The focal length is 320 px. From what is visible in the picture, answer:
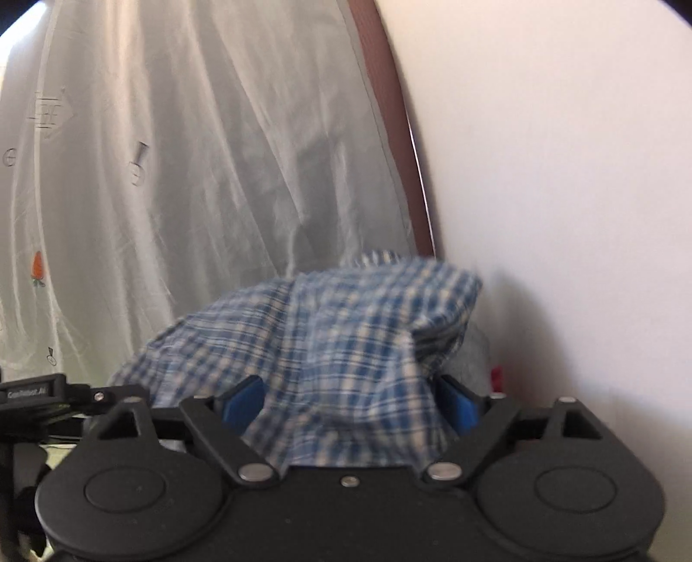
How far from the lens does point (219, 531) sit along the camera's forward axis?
4.1cm

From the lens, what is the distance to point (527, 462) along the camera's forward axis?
52 millimetres

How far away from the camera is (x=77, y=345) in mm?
319

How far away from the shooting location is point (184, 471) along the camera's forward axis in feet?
0.17

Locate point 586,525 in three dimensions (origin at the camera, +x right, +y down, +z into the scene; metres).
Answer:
(0.039, 0.038, 0.034)

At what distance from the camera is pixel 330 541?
1.59 inches

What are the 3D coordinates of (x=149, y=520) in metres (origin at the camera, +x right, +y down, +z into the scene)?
(-0.036, 0.038, 0.038)

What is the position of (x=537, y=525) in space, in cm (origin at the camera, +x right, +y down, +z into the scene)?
(3.1, 3.8, 3.8)

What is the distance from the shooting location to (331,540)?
4.1cm

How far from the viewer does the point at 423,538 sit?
0.04m

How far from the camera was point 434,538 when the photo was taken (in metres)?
0.04

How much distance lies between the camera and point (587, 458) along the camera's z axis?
4.9 cm
